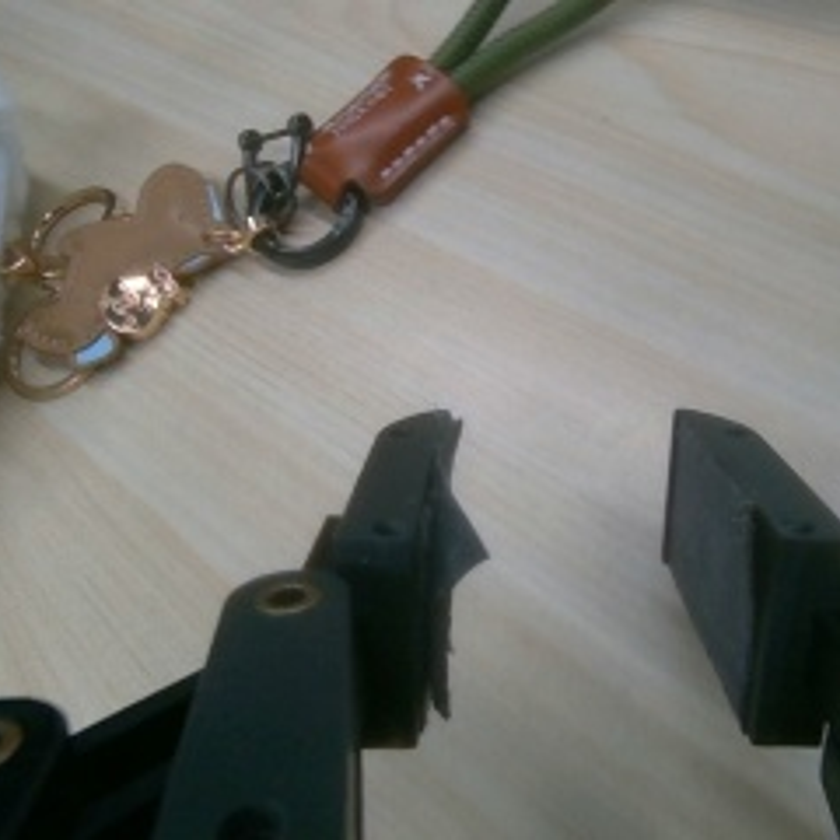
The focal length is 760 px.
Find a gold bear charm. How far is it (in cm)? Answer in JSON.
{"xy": [120, 267], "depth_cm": 18.0}
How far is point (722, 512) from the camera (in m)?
0.083
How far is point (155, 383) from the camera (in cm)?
17.0
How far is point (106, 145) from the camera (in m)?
0.212
